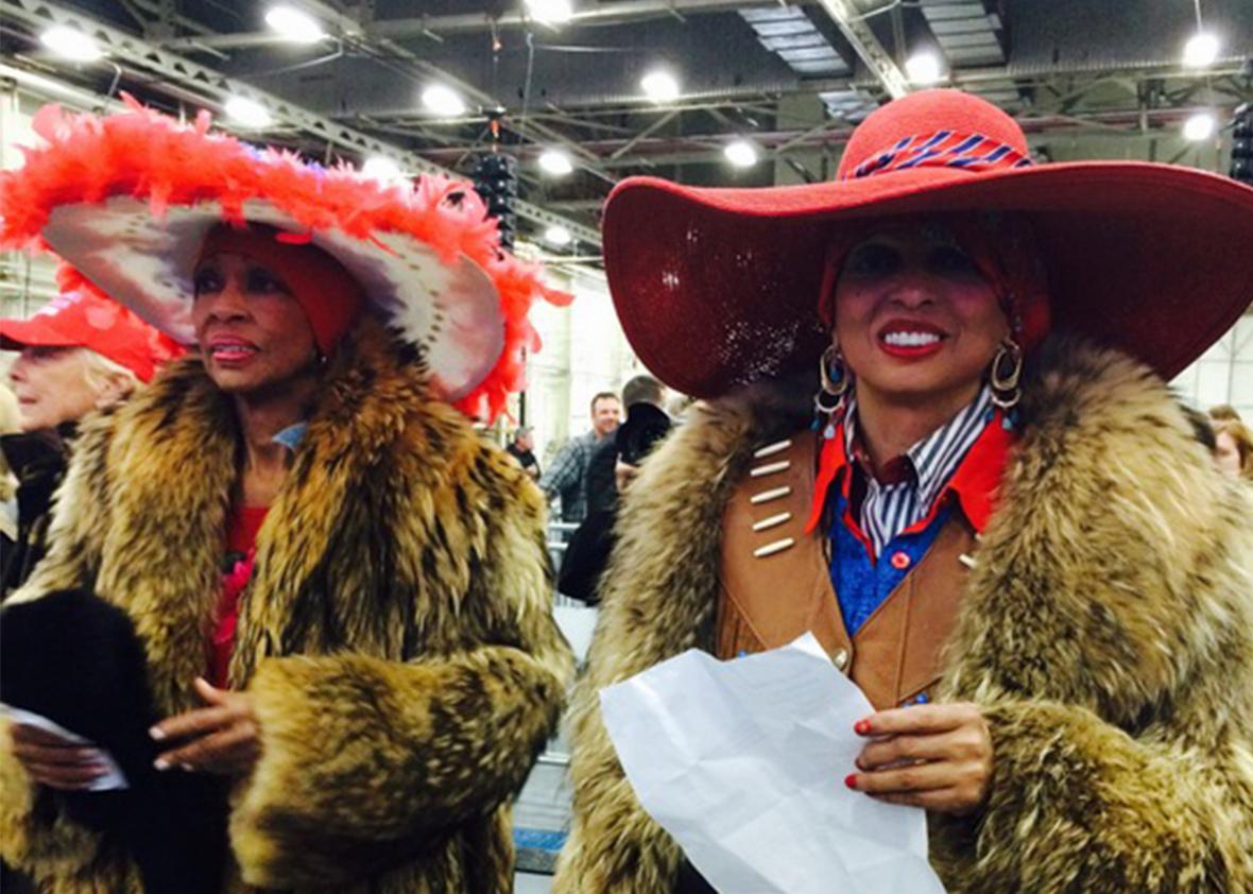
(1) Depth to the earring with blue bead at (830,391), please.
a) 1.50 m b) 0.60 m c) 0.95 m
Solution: a
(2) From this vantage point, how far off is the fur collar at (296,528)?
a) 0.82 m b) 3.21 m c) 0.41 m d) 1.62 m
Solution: d
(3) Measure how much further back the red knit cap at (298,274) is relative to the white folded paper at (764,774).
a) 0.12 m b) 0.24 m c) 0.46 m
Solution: c
